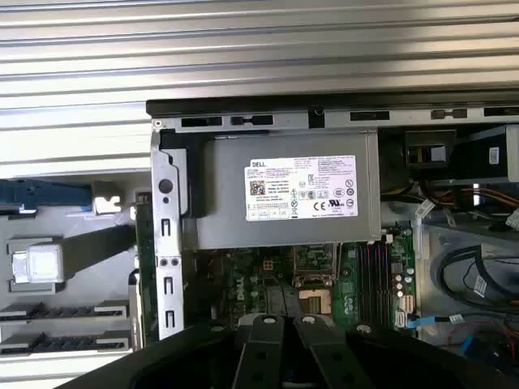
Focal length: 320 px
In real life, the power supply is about 0.121 meters long.
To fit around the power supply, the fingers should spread 0.077 meters.
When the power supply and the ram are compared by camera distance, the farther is the ram.
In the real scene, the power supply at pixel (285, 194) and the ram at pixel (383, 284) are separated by 0.212 meters, point to point.
